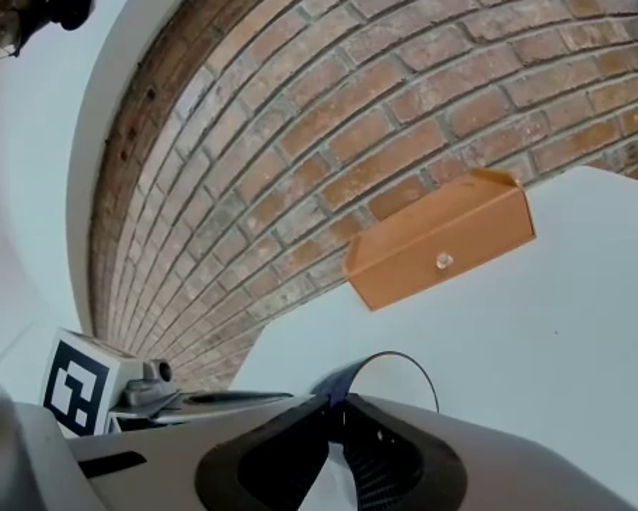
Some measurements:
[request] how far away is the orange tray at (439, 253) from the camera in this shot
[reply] Approximately 23.0 cm.
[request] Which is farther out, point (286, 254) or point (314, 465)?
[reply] Point (286, 254).
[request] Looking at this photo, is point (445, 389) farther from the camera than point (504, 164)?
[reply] No.
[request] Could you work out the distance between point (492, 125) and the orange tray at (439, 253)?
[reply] Approximately 24.7 cm.
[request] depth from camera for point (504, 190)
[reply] Approximately 19.0 cm.
